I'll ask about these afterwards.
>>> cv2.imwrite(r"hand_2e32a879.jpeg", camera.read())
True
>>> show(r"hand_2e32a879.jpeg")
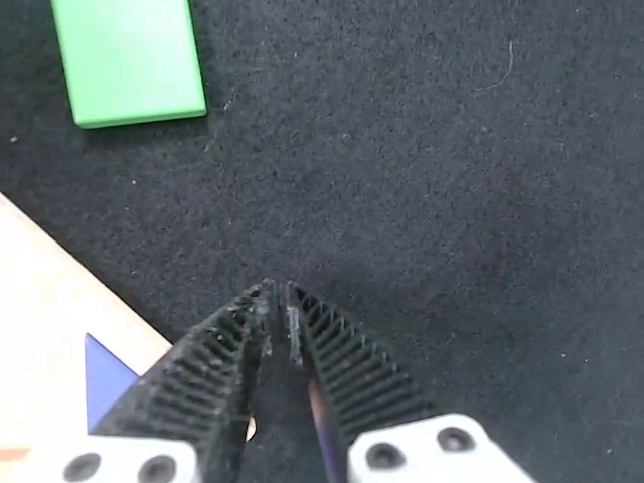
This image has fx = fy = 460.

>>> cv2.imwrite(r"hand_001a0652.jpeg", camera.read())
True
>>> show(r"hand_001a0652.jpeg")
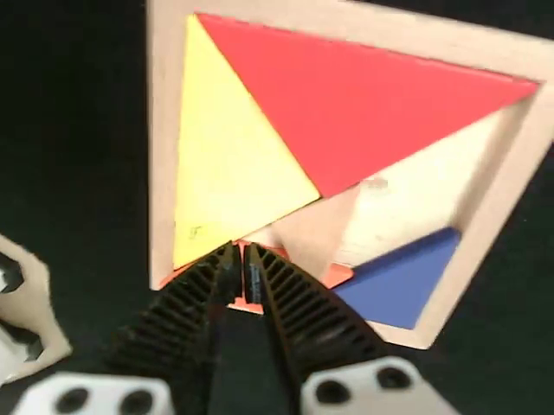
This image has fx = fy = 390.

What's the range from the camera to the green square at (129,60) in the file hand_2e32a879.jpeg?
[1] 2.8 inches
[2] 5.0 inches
2
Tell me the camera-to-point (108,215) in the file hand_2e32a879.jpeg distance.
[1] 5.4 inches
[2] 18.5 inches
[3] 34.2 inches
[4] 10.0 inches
1
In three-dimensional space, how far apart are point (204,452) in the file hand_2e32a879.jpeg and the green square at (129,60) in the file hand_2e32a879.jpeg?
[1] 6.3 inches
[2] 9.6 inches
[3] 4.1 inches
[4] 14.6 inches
3
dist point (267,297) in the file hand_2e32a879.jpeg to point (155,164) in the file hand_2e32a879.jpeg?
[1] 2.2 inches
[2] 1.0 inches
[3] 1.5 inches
1
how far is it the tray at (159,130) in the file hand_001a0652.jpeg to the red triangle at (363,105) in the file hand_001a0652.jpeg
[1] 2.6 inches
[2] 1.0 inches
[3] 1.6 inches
1
